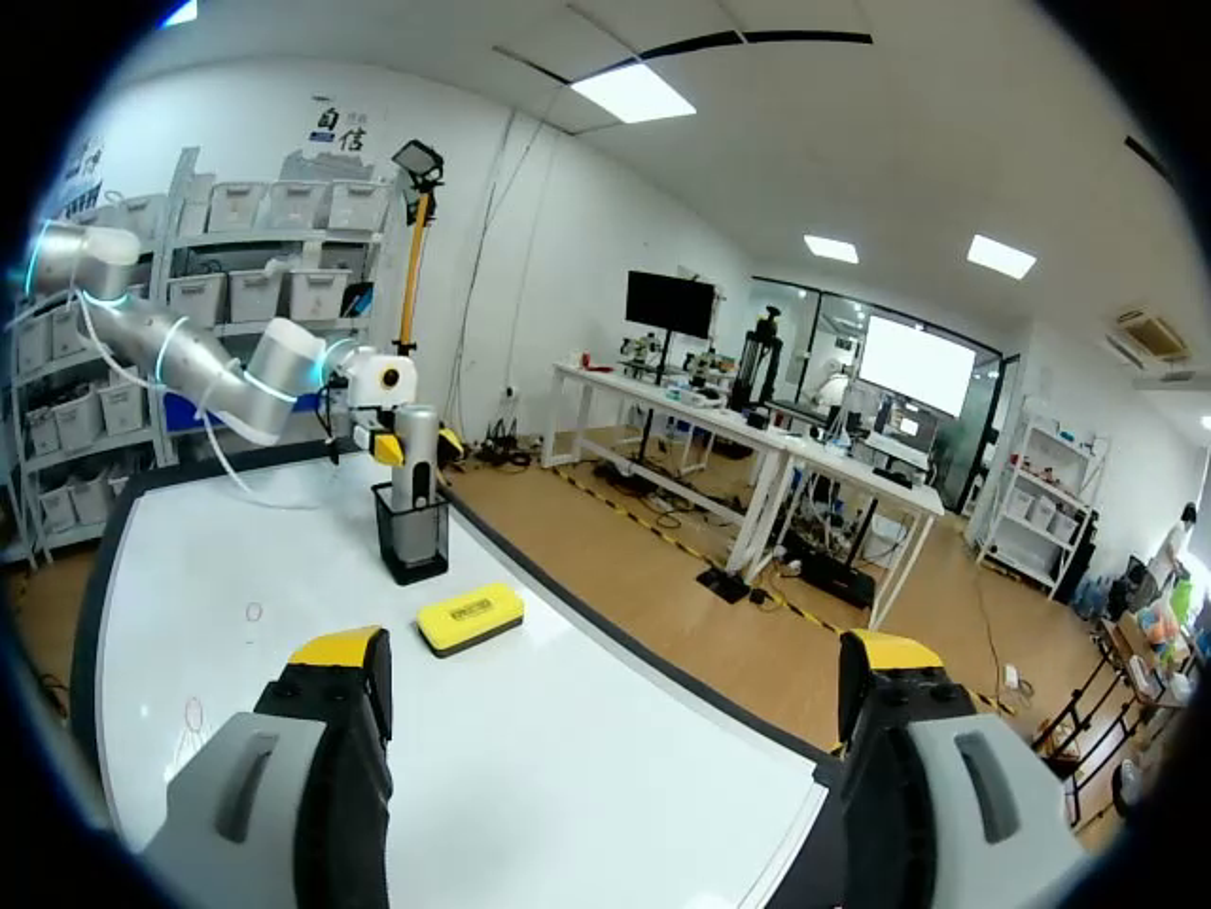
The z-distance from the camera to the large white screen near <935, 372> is 1458 mm.
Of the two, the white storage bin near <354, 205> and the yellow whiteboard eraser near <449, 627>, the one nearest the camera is the yellow whiteboard eraser.
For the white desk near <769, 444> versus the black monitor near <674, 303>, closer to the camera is the white desk.
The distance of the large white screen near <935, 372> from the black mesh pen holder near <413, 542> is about 2157 mm.
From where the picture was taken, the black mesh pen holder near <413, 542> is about 396 mm away.
